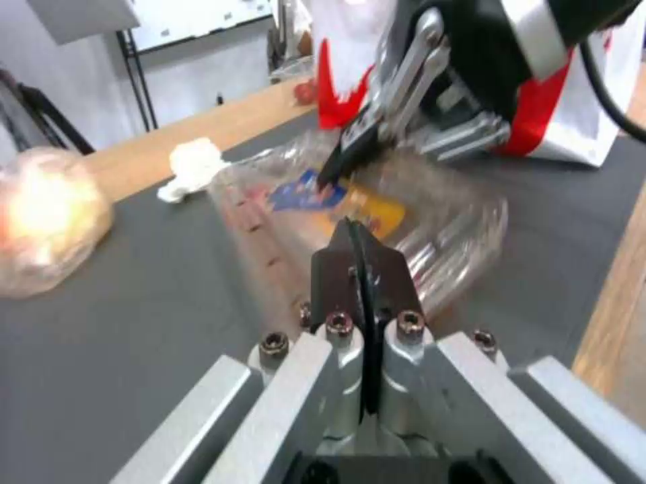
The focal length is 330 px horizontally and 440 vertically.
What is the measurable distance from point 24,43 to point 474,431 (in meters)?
2.92

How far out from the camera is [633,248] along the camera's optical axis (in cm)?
18.5

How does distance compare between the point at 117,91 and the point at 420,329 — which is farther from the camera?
the point at 117,91

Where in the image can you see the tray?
(259, 245)

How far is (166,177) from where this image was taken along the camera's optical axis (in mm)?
400

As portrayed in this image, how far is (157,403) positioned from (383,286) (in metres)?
0.12

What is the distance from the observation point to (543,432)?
0.200 feet

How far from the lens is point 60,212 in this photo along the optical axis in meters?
0.26

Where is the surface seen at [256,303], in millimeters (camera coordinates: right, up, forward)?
(-42, -28, 206)

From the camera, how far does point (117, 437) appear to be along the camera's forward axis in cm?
14.6

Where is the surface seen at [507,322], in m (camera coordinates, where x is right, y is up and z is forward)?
(0.091, -0.029, 0.160)

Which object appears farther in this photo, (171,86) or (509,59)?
(171,86)

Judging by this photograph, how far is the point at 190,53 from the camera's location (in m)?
2.67

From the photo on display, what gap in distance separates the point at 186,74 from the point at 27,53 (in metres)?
0.99

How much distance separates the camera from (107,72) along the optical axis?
235.4cm

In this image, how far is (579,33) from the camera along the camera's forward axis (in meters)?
0.13

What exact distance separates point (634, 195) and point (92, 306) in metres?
0.38

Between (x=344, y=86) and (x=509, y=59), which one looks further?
(x=344, y=86)
